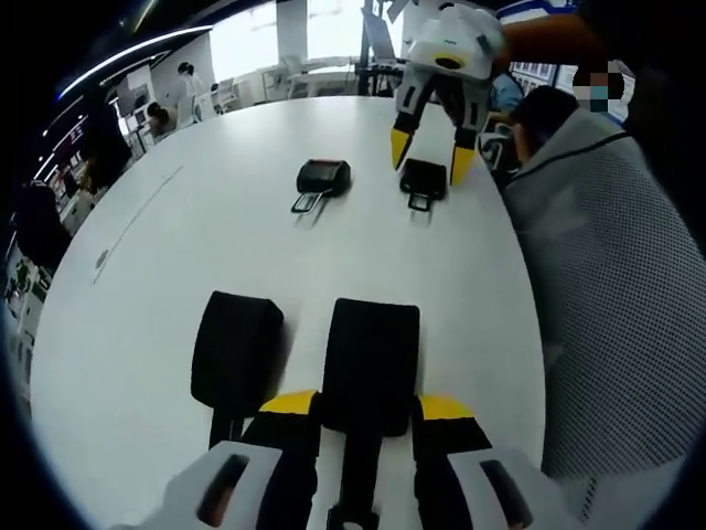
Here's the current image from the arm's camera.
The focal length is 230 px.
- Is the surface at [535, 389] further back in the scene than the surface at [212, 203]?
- no
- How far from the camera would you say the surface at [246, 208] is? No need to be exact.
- It's about 0.23 metres away.
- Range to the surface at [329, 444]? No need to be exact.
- Estimated at 0.12 metres.
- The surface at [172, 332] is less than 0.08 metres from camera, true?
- no
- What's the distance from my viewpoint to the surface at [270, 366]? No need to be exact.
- I'd say 0.14 metres.
